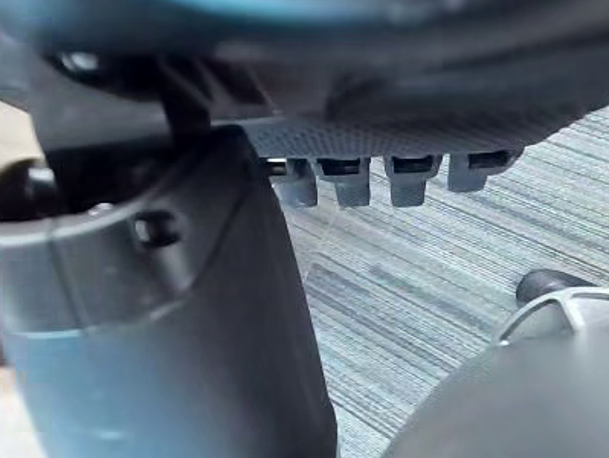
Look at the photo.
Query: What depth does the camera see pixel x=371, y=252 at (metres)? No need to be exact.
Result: 0.66
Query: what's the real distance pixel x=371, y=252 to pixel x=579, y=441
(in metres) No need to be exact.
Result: 0.58
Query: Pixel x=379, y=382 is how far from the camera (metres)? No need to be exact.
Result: 0.62
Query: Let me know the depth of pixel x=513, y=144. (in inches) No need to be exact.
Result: 3
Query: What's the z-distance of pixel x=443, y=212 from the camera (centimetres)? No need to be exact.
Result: 62
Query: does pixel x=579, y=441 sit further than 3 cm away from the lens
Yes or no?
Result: Yes.
